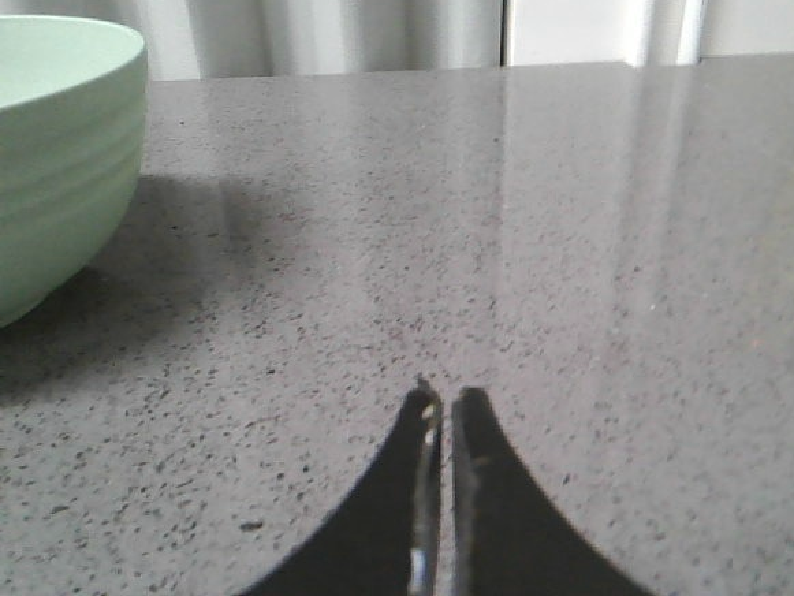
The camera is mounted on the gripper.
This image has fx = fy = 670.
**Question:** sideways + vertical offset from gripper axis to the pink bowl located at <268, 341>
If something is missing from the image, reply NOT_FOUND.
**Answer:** NOT_FOUND

**Question:** Locate a green bowl and estimate the distance from the camera (cm). If something is missing from the image, reply NOT_FOUND.
**Answer:** <55, 146>, 21.2 centimeters

